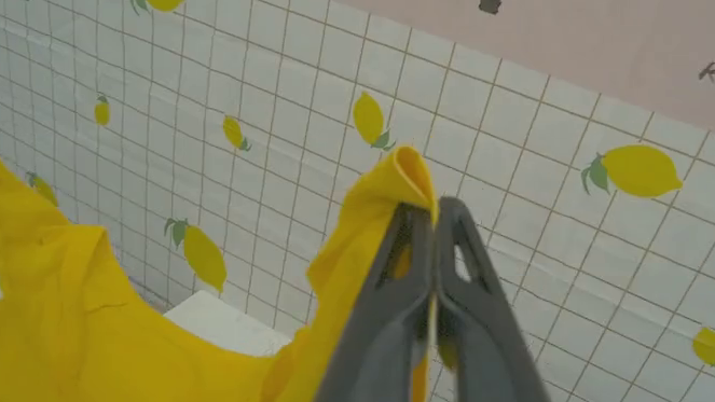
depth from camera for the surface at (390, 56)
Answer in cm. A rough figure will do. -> 55 cm
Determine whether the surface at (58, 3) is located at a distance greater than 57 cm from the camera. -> Yep
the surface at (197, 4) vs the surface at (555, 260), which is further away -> The surface at (197, 4)
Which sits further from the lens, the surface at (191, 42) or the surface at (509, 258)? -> The surface at (191, 42)
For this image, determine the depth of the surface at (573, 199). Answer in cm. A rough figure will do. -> 51 cm
